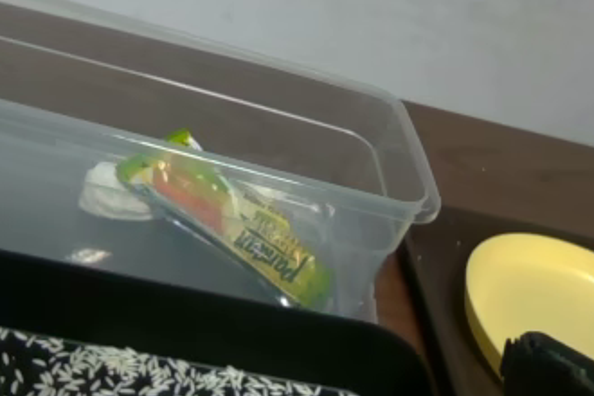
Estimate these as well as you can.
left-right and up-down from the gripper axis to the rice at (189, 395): Left by 3 centimeters; down by 14 centimeters
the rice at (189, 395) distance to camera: 27 centimeters
